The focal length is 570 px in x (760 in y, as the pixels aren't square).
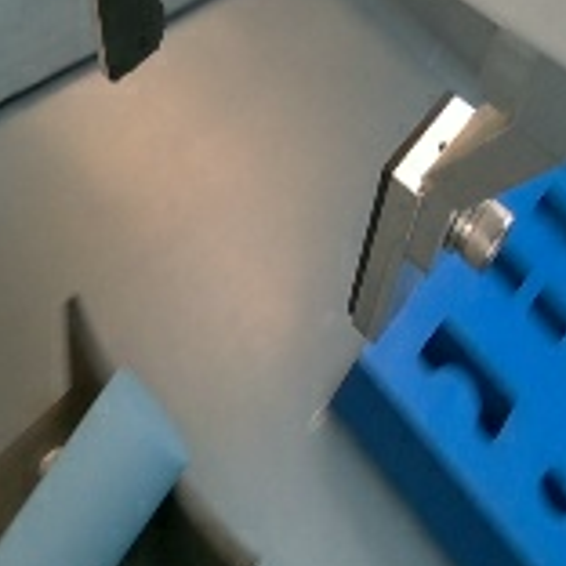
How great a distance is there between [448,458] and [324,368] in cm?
8.9

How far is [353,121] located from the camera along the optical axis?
18.64 inches

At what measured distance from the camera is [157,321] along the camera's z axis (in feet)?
1.119

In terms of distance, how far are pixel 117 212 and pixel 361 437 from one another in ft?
0.616

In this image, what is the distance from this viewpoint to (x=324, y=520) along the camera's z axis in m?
0.319

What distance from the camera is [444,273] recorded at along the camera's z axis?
35.5cm

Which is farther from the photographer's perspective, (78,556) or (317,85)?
(317,85)

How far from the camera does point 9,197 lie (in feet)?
1.138

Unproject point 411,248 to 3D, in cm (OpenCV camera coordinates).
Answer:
(2.6, -0.5, 11.9)

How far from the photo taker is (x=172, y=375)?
329mm

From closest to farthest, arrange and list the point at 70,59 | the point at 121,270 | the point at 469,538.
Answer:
the point at 469,538 → the point at 121,270 → the point at 70,59

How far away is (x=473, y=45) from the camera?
1.730 feet

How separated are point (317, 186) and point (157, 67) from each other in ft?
0.474

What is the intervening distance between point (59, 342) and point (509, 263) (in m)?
0.284

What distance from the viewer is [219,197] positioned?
39.7cm

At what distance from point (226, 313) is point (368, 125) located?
194 mm

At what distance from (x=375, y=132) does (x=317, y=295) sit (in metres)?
0.144

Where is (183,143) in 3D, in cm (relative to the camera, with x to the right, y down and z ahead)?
(-7.3, -7.7, 41.0)

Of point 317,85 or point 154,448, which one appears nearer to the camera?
point 154,448

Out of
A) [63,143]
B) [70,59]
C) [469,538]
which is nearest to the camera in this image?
[469,538]

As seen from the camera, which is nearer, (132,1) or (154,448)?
(132,1)

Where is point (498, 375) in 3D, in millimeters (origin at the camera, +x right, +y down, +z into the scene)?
(120, 39, 333)

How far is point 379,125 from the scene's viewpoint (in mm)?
481
